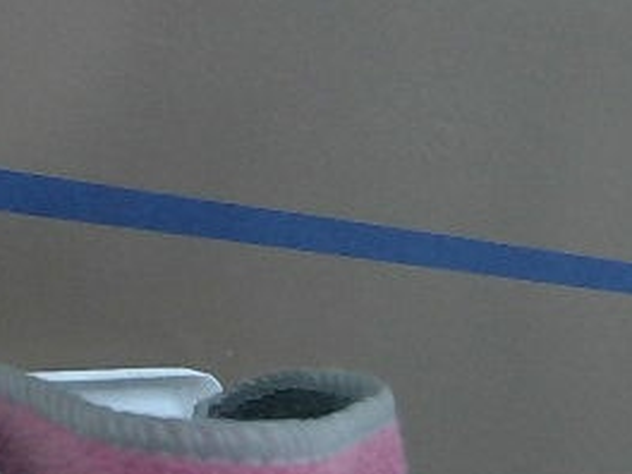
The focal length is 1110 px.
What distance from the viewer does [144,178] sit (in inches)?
11.07

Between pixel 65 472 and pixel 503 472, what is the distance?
0.240 metres

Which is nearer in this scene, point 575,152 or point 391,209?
point 391,209

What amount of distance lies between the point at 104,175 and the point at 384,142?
87mm

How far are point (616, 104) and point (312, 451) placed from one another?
0.260 metres

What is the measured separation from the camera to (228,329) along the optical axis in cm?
29.8

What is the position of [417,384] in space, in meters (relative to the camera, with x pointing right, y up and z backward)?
(0.029, -0.043, -0.334)

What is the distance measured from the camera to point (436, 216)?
334 millimetres

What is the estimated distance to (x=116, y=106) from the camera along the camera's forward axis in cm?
27.6

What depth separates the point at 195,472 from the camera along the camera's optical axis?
13.0 centimetres

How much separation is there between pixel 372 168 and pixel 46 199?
97 millimetres

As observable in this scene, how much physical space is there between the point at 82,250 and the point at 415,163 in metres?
0.105

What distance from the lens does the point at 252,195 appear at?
0.982 feet

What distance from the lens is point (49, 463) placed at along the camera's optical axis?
137 mm

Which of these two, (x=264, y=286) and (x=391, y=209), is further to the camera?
(x=391, y=209)

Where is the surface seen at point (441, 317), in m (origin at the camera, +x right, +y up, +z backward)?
(0.036, -0.024, -0.337)

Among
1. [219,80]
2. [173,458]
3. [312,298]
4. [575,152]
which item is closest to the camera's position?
[173,458]

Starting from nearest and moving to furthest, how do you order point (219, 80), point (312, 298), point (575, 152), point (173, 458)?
point (173, 458) < point (219, 80) < point (312, 298) < point (575, 152)

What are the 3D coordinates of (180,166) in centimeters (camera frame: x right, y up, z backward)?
(-3.5, 1.8, -28.7)

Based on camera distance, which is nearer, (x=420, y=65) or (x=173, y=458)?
(x=173, y=458)

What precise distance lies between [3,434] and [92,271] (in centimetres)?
13.2

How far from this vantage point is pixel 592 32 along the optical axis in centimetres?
36.3

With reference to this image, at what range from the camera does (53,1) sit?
26.5 centimetres
